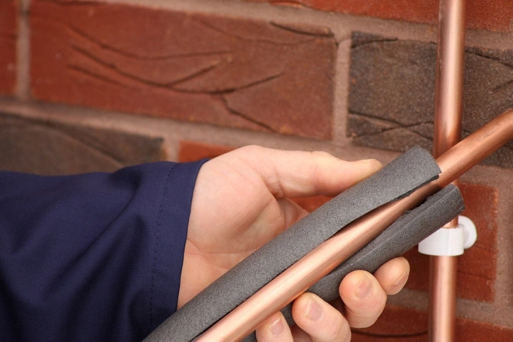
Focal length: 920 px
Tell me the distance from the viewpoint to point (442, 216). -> 0.488 metres
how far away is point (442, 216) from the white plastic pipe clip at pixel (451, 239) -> 0.036 metres
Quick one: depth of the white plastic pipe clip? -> 0.520 metres
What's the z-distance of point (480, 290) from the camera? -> 0.573 metres
